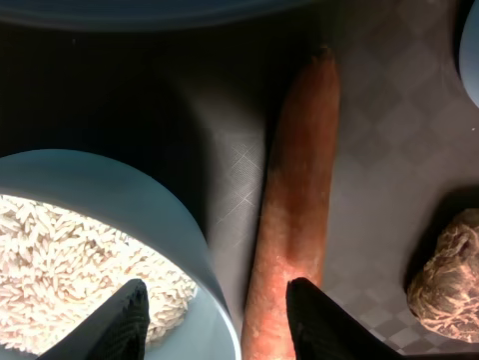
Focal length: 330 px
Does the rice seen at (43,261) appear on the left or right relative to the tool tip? left
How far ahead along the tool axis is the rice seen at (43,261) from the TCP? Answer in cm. 2.2 centimetres
